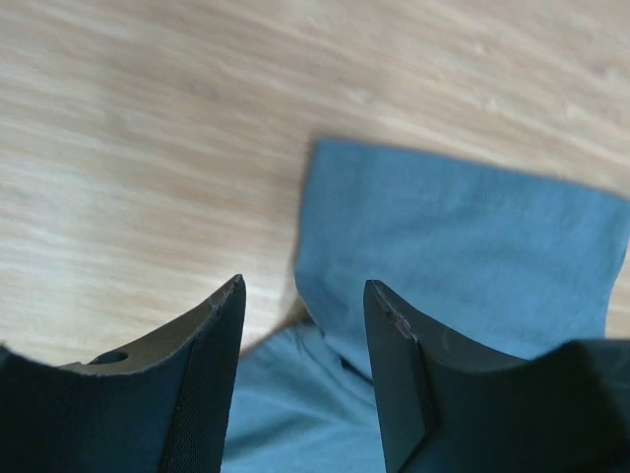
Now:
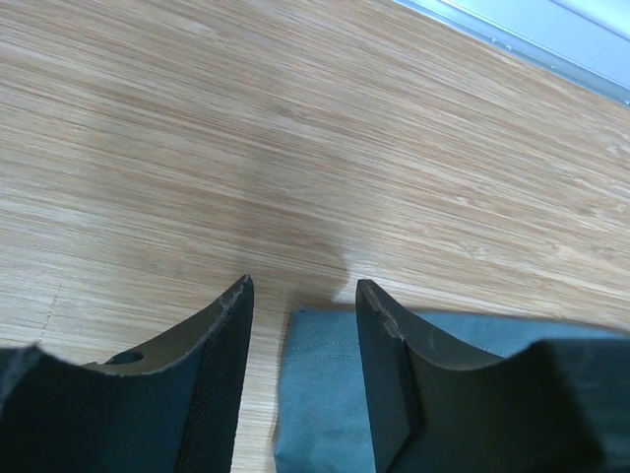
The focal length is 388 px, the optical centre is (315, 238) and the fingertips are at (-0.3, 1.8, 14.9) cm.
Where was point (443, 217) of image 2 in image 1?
[459, 62]
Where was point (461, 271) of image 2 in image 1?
[471, 120]
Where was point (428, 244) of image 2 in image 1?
[443, 90]
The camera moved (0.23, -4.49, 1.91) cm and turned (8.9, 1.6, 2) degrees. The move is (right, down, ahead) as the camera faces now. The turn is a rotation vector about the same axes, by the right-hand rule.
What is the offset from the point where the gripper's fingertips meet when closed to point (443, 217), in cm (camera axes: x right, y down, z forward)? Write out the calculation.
Same point in image 1: (459, 62)
Lens distortion: small
Corrected for the turn = (459, 62) rotated by (-8.9, -1.6, -2) degrees = (434, 127)
Disparity in y = 127 - 217 = -90 px
Pixels from centre = 127 - 238 = -111 px
Depth = (focal length * move down - pixels from centre * move ahead) / disparity = (388 * (-4.49) - (-111) * 1.91) / (-90) = (-1742.12 - (-212.01)) / (-90) = -1530.11 / (-90) = 17.0 cm
Right of the camera = (x - centre x) * depth / focal length = (443 - 315) * 17.0 / 388 = 5.6 cm
Down from the camera = (y - centre y) * depth / focal length = (217 - 238) * 17.0 / 388 = -0.9 cm
Offset = (right, down, depth) - fingertips = (5.6, -0.9, 17.0) - (-0.3, 1.8, 14.9) = (5.9, -2.7, 2.1) cm
Would the fingertips close on that exact spot? no
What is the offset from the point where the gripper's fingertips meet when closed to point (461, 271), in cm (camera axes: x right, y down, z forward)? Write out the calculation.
Same point in image 1: (471, 120)
Lens distortion: small
Corrected for the turn = (471, 120) rotated by (-8.9, -1.6, -2) degrees = (450, 179)
Disparity in y = 179 - 271 = -92 px
Pixels from centre = 179 - 238 = -59 px
Depth = (focal length * move down - pixels from centre * move ahead) / disparity = (388 * (-4.49) - (-59) * 1.91) / (-92) = (-1742.12 - (-112.69)) / (-92) = -1629.43 / (-92) = 17.7 cm
Right of the camera = (x - centre x) * depth / focal length = (461 - 315) * 17.7 / 388 = 6.7 cm
Down from the camera = (y - centre y) * depth / focal length = (271 - 238) * 17.7 / 388 = 1.5 cm
Offset = (right, down, depth) - fingertips = (6.7, 1.5, 17.7) - (-0.3, 1.8, 14.9) = (7.0, -0.3, 2.8) cm
Would the fingertips close on that exact spot? no
